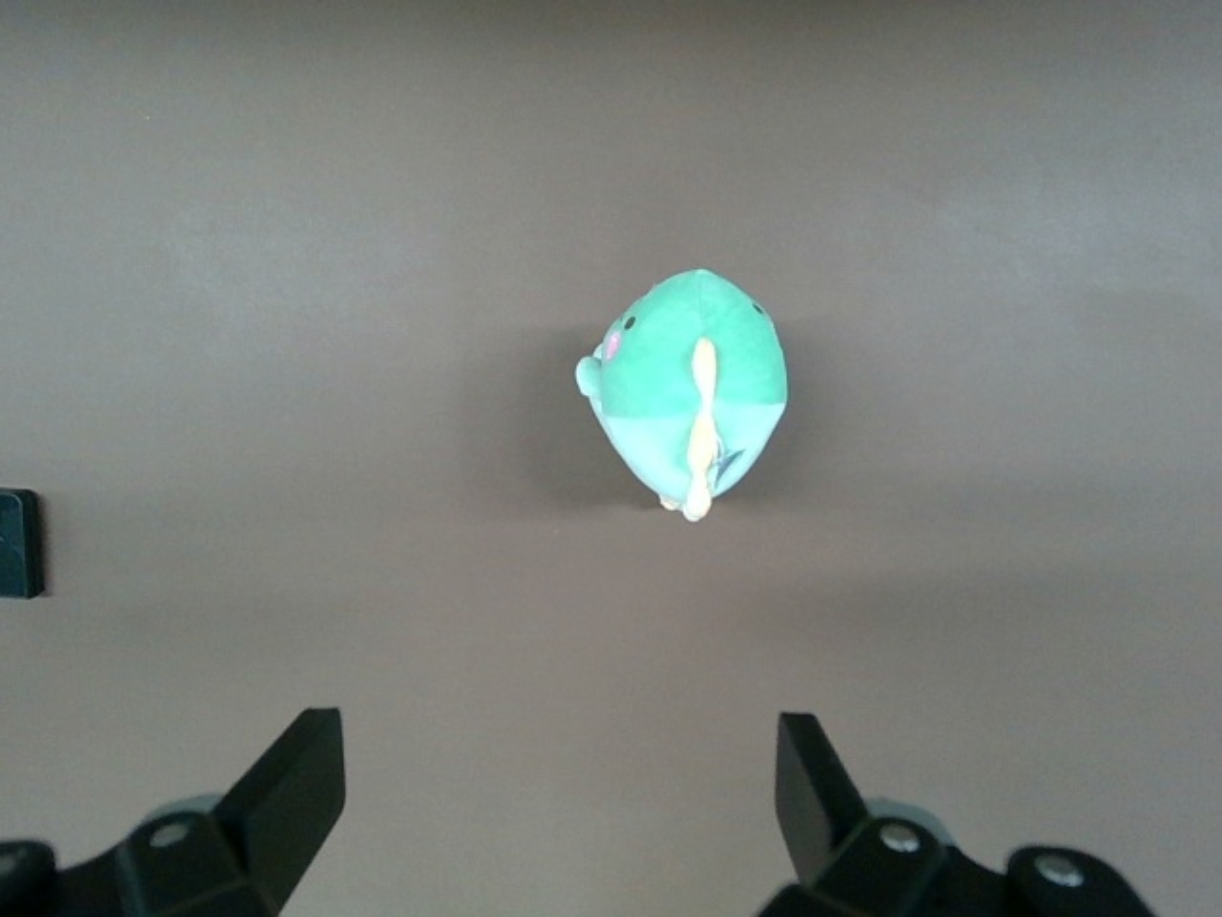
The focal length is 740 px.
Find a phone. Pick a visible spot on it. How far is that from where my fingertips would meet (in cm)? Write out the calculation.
Where the fingertips would meet: at (567, 730), depth ≈ 16.4 cm
Phone: at (18, 543), depth ≈ 55.9 cm
Ahead = object depth - fingertip depth = 55.9 - 16.4 = 39.5 cm
Right of the fingertips ≈ -44.6 cm
Down from the fingertips ≈ 0.3 cm
Distance = √(ahead² + right² + down²) = √(39.5² + (-44.6)² + 0.3²) = 59.6 cm
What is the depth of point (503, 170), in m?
0.530
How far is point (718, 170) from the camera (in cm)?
52.9
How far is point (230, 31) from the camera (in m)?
0.517
